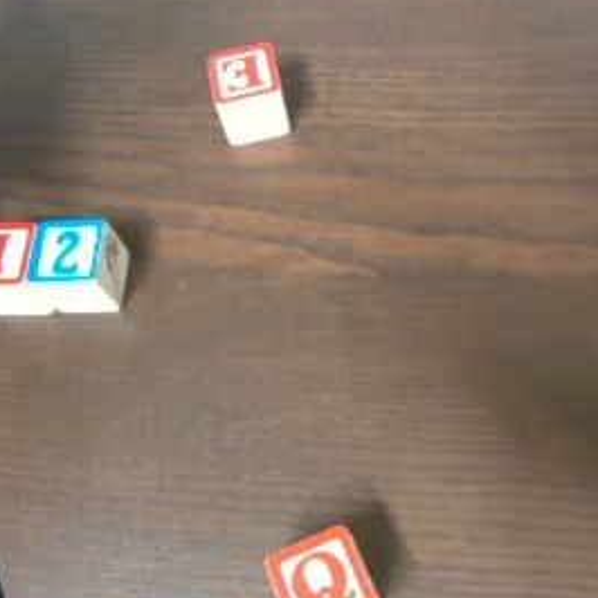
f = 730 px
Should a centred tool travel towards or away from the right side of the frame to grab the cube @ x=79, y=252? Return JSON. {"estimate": "away from"}
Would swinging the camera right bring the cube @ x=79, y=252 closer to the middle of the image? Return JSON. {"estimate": "no"}
